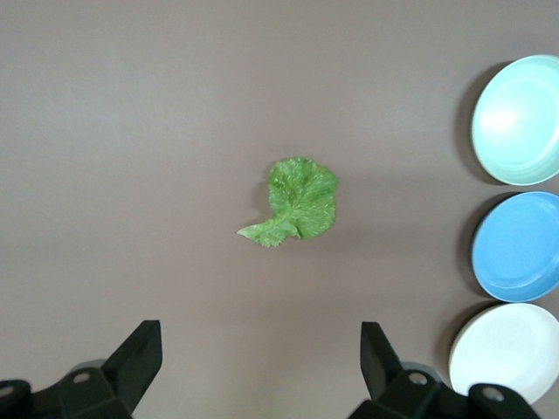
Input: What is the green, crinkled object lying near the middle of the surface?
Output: A leaf, like lettuce
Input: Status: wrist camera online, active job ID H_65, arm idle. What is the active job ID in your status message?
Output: H_65
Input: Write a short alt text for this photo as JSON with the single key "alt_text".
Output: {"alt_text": "A green leaf on a plain greyish surface, with three round dishes along the right edge and two black gripper fingers at the bottom."}
Input: How far should the end effector advance along its axis to be level with the lettuce @ x=302, y=199? Use a full sentence.
Output: To be level with the lettuce @ x=302, y=199, the gripper must still advance 14.5 inches.
Input: Where do I need to move, side to side and up and down, to be pointing at the lettuce @ x=302, y=199? Use a full sentence.
Output: Pointing the fingers straight at the lettuce @ x=302, y=199 calls for a shift of 1.6 inches right and 2.0 inches up.
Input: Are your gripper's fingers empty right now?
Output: Yes, there is nothing between the fingers.
